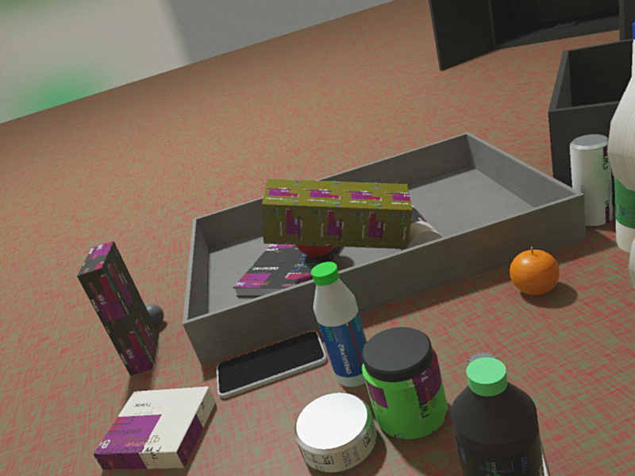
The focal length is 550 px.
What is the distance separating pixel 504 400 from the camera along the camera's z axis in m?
0.428

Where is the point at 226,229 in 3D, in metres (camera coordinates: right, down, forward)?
(-0.189, -0.017, 1.137)

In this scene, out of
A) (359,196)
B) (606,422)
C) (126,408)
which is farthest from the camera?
(359,196)

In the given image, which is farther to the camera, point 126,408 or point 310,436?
point 126,408

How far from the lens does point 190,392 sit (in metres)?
0.701

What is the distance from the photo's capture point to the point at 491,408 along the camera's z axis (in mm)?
427

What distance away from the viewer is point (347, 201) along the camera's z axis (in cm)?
80.8

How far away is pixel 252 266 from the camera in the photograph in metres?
0.984

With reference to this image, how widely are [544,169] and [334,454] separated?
759 millimetres

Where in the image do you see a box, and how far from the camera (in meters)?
[336, 213], 0.802 meters

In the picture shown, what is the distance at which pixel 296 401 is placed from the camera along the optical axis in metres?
0.674

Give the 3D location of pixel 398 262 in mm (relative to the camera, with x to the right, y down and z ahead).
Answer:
(116, 35, 781)

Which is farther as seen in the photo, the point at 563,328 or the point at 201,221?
the point at 201,221

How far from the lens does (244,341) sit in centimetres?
79.0

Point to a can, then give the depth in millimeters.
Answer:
(593, 177), 802 millimeters

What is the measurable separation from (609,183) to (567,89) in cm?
36.6

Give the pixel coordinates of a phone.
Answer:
[270,364]

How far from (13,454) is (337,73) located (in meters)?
2.175

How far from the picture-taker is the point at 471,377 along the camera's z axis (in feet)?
1.413

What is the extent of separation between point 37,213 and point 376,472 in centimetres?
157.8
